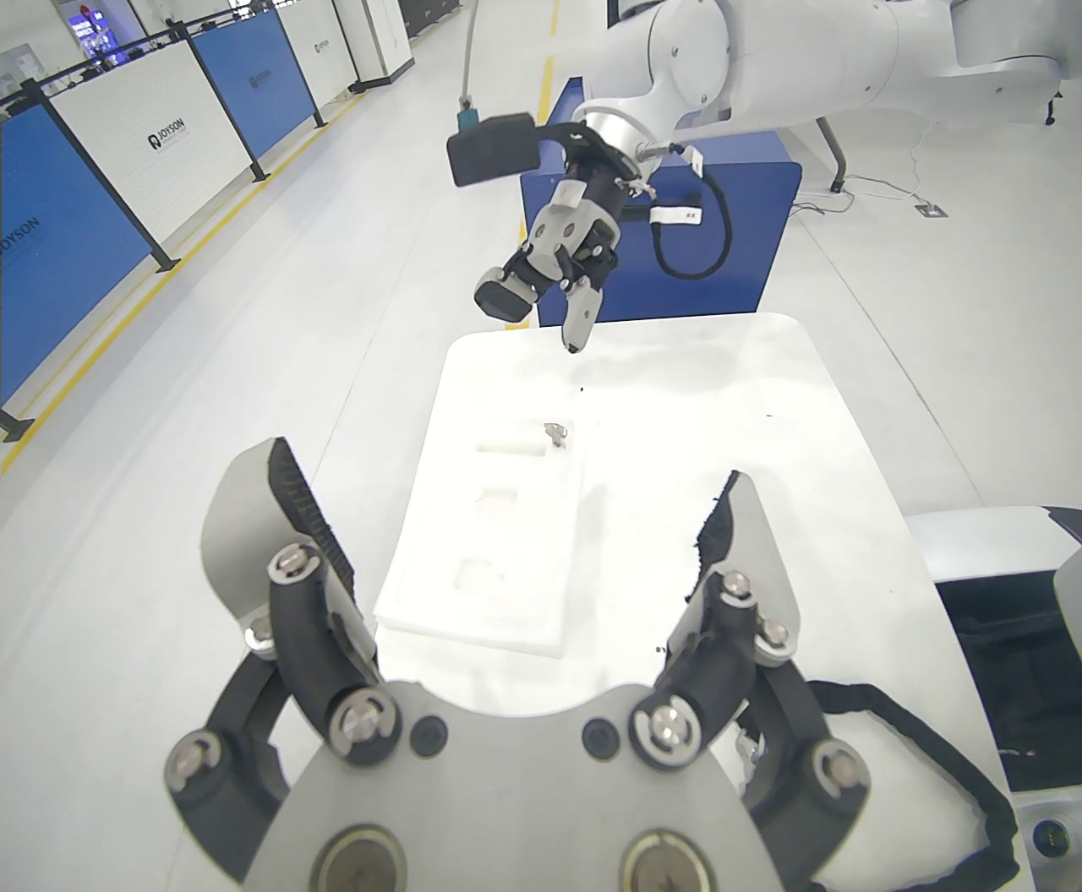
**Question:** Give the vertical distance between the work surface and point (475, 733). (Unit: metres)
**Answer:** 0.378

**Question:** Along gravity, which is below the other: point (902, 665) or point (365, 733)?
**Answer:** point (902, 665)

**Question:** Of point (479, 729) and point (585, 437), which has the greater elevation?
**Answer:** point (479, 729)

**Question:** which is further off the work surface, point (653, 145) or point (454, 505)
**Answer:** point (653, 145)

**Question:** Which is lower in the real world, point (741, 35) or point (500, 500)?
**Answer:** point (500, 500)

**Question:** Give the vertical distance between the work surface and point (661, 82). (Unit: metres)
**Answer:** 0.377

